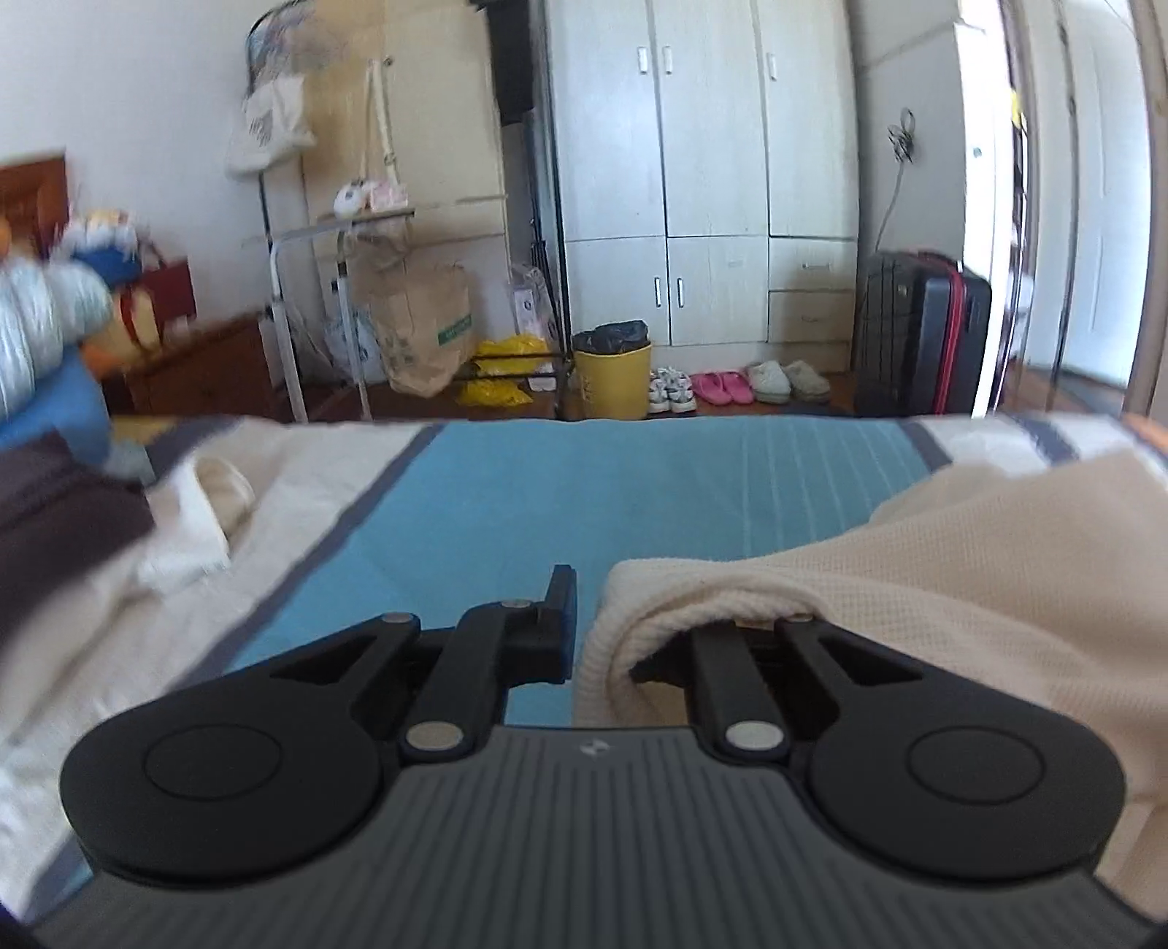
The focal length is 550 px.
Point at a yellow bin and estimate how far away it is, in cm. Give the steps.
Pixel: (614, 383)
Endpoints: (581, 388), (648, 382)
Span in pixels = √((648 - 581)² + (388 - 382)²) = 67 px
Physical span ≈ 19.1 cm
Depth = focal length × physical span / span in pixels = 550 × 19.1 / 67 = 156.8 cm
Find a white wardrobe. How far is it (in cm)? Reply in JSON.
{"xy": [707, 120], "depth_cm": 145.6}
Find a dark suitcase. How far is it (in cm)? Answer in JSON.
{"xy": [922, 321], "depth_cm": 96.4}
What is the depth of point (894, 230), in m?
1.398
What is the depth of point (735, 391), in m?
1.695
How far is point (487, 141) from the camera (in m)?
1.564
